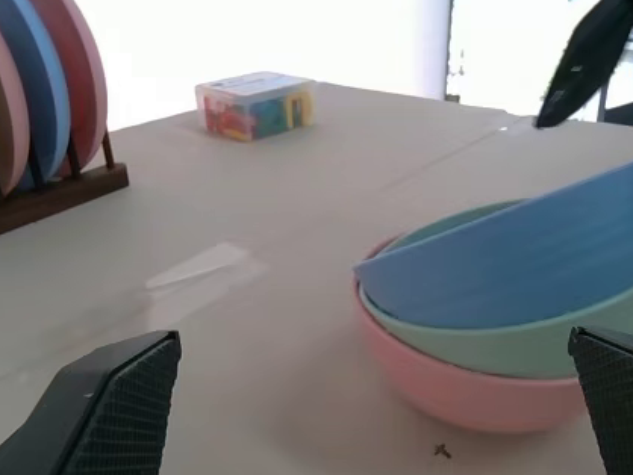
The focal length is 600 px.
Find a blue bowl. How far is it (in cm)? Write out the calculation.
Pixel: (523, 257)
Opposite edges: (508, 207), (542, 318)
Apparent size = √((542 - 508)² + (318 - 207)²) = 116 px
Real size ≈ 4.3 cm
Depth = focal length · real size / apparent size = 600 · 4.3 / 116 = 22.2 cm
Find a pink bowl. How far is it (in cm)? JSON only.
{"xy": [455, 394], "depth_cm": 24.4}
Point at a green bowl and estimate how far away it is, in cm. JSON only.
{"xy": [520, 350], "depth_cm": 22.3}
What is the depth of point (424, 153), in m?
0.635
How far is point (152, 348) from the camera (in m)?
0.091
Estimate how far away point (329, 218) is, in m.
0.496
